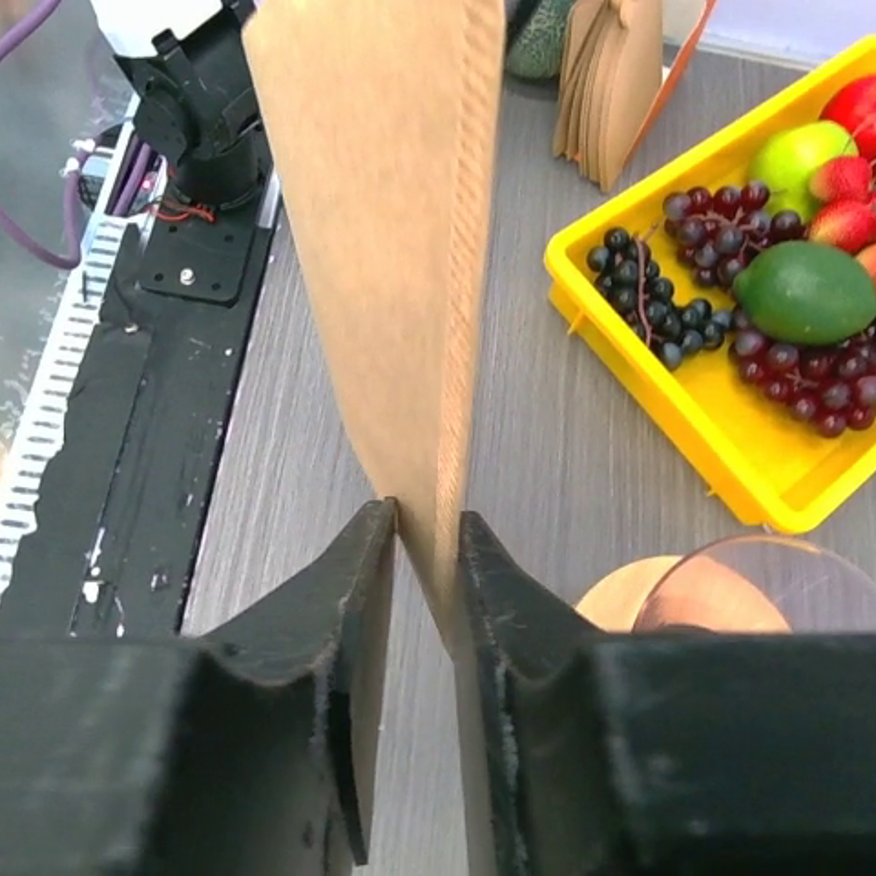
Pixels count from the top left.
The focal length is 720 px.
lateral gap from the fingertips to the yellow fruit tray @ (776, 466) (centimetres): 24 to the right
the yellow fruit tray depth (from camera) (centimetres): 50
